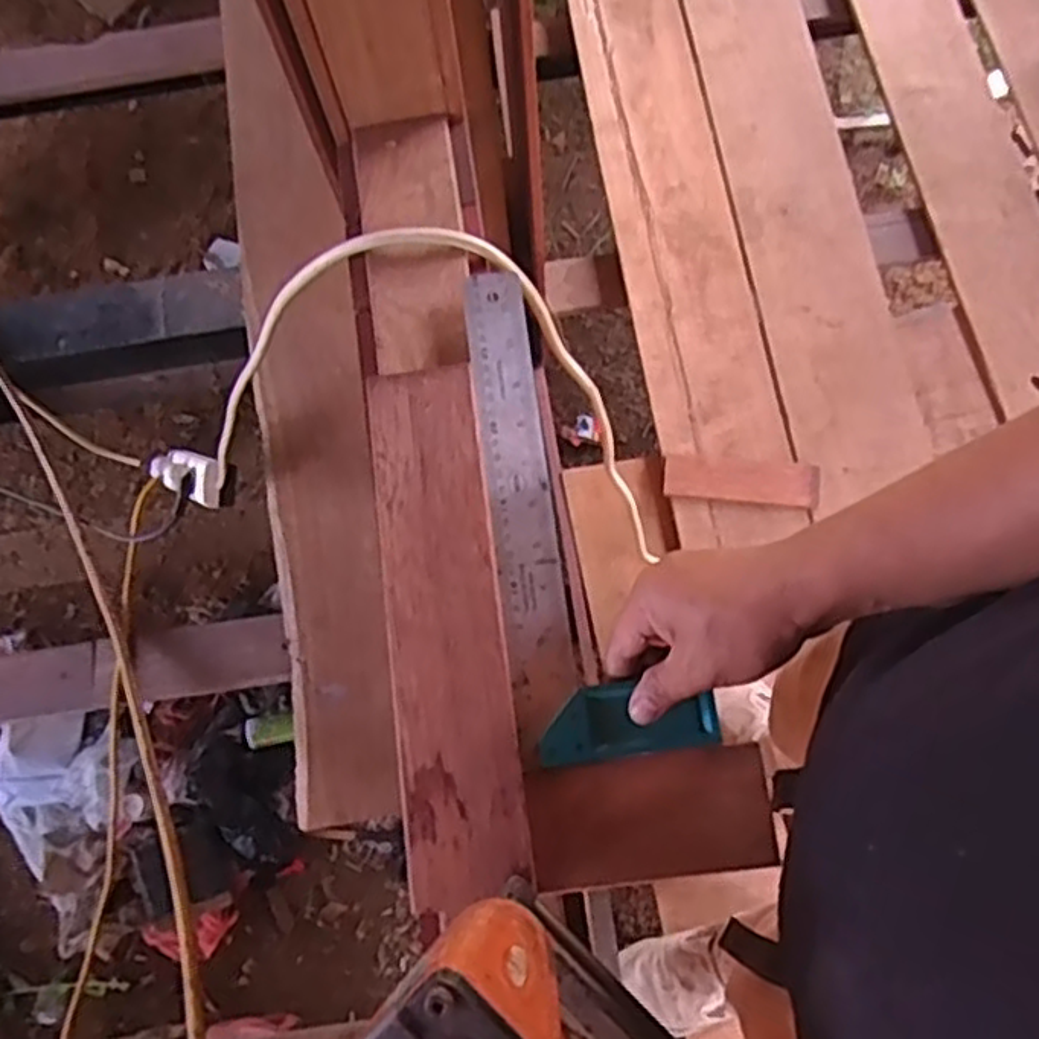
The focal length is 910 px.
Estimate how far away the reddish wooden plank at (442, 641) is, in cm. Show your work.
Opposite edges: (414, 373), (473, 902)
Physical span ≈ 29.9 cm
Span in the image = √((473 − 414)² + (902 − 373)²) = 532 px
Depth = focal length × physical span ÷ span in the image = 910 × 29.9 ÷ 532 = 51.1 cm
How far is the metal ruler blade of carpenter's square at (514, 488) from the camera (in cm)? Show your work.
Opposite edges: (492, 270), (549, 721)
Physical span ≈ 27.0 cm
Span in the image = √((549 − 492)² + (721 − 270)²) = 455 px
Depth = focal length × physical span ÷ span in the image = 910 × 27.0 ÷ 455 = 54.0 cm
